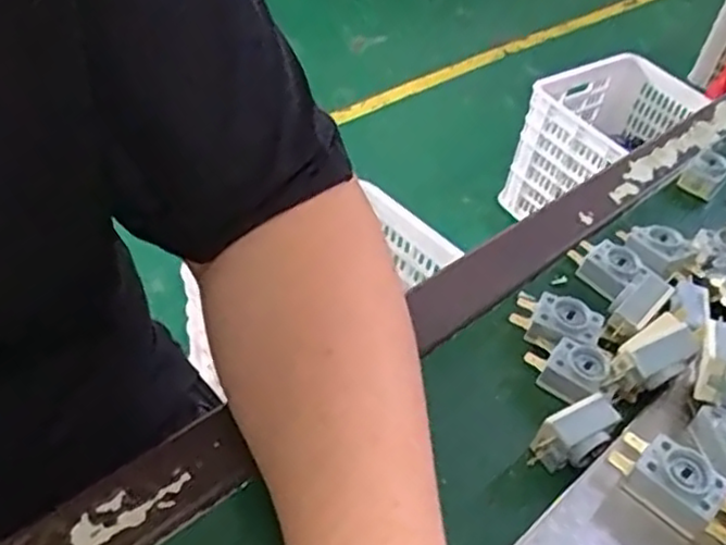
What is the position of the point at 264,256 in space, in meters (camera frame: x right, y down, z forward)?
(-0.040, -0.007, 0.308)

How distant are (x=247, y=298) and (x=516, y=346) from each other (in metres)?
0.167

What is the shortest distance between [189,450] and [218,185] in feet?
0.391

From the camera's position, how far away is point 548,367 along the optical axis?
0.384 metres

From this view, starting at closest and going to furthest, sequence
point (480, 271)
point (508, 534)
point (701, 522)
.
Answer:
1. point (701, 522)
2. point (508, 534)
3. point (480, 271)

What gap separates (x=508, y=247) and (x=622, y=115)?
159.1 cm

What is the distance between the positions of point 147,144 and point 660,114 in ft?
5.854

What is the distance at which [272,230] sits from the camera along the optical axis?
311 millimetres

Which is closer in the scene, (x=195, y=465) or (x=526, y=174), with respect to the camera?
(x=195, y=465)

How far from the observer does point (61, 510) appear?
310 millimetres

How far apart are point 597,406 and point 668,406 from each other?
0.045 metres

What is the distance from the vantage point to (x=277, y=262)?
0.305 m

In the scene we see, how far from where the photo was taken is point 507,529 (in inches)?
13.22

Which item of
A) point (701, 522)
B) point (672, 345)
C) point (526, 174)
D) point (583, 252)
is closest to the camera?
point (701, 522)

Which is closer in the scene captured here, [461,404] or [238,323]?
[238,323]

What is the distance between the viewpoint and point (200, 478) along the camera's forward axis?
12.89 inches

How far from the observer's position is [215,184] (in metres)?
0.305

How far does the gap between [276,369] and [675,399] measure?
8.40 inches

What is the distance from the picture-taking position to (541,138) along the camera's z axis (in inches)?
65.97

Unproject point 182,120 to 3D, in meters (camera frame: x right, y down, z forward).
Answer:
(-0.069, -0.058, 0.290)

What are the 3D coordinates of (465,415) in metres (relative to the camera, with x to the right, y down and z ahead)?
(0.053, 0.073, 0.382)

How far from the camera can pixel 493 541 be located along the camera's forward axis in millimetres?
335

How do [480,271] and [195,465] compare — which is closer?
[195,465]
